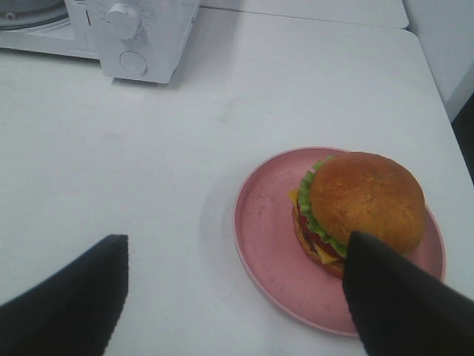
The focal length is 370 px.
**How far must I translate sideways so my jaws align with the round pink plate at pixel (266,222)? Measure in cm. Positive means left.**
-3.7

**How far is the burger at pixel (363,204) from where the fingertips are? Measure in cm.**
21.1

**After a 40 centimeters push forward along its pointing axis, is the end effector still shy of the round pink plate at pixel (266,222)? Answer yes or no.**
no

